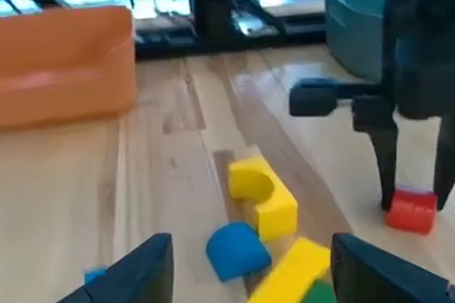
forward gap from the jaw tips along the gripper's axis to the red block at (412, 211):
177 mm
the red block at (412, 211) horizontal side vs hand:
right
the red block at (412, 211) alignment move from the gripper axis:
right 128 mm; down 72 mm
